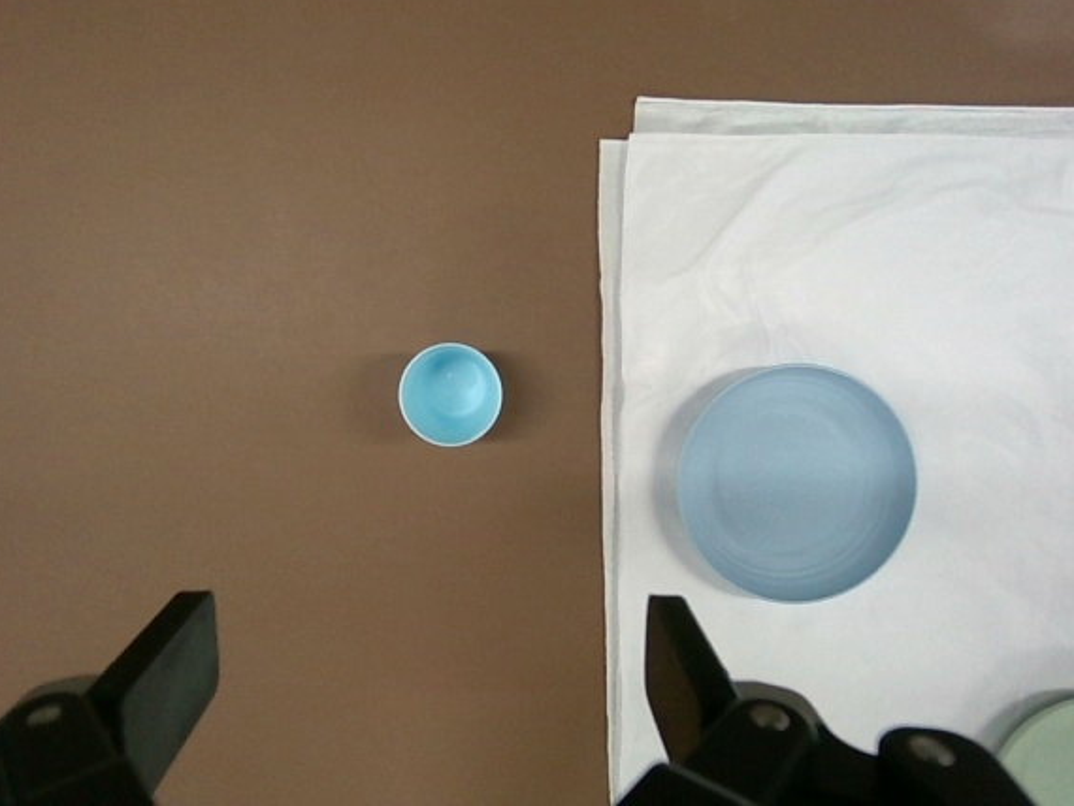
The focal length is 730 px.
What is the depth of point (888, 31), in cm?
60.7
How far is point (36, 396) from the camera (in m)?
0.628
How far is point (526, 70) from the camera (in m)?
0.614
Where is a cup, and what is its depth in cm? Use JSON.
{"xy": [451, 394], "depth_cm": 59.5}
